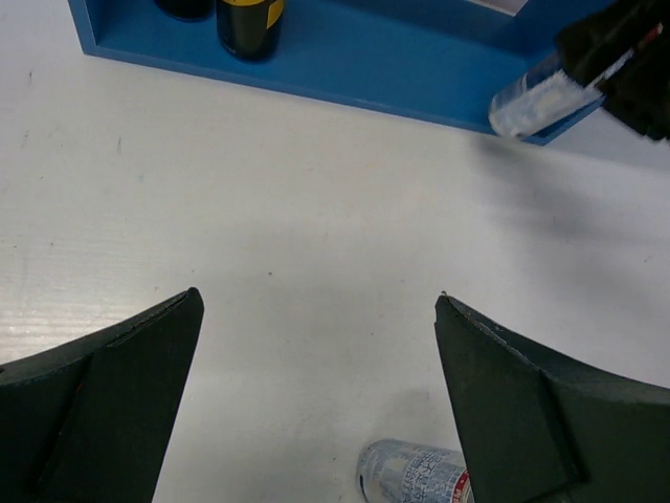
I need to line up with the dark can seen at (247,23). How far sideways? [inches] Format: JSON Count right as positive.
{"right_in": -2.7}
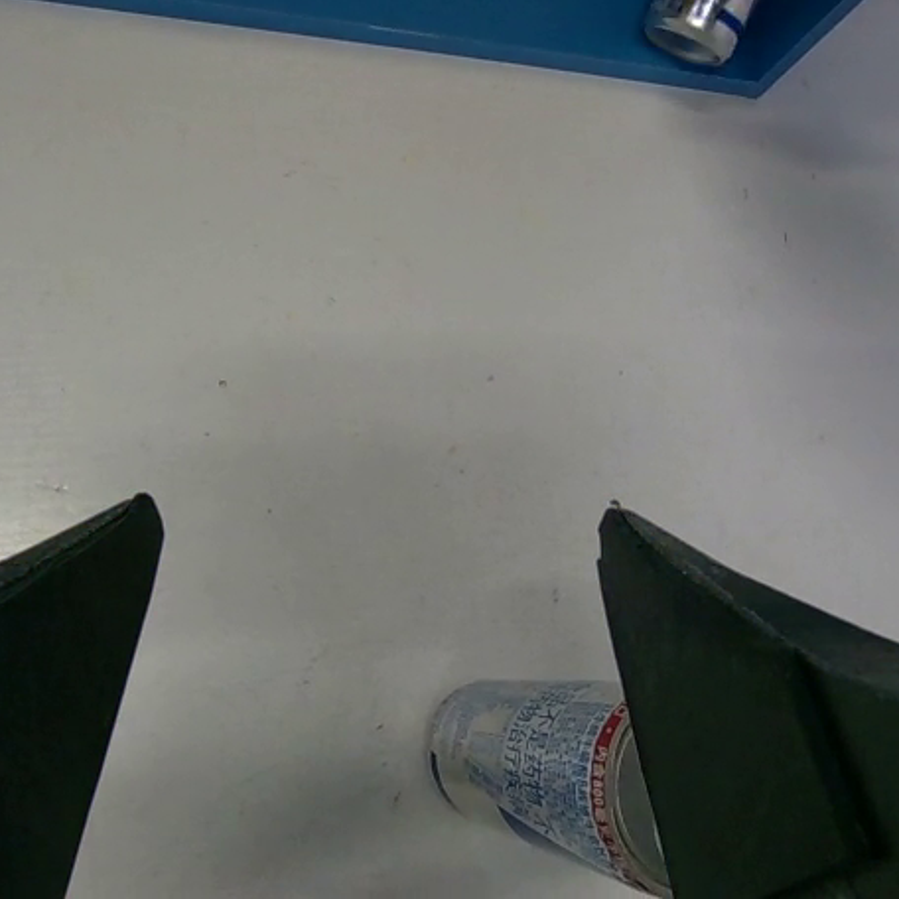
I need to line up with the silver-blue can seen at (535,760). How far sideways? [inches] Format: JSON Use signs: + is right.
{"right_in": 1.7}
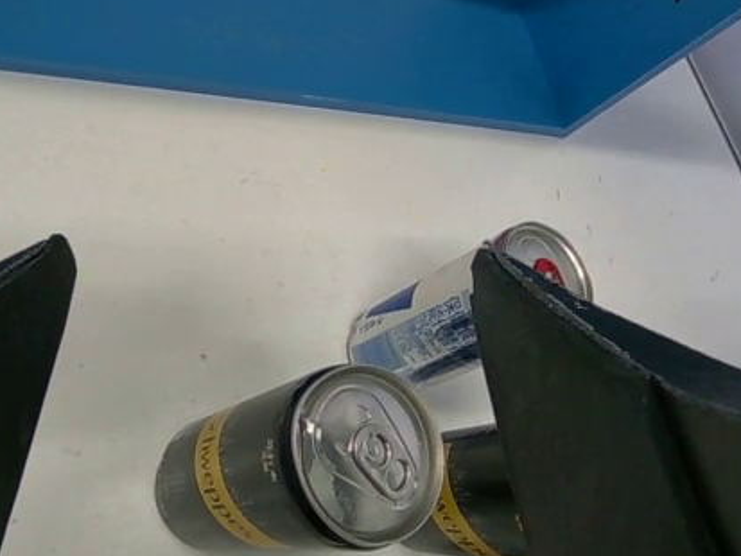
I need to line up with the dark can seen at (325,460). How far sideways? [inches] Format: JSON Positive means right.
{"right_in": 0.6}
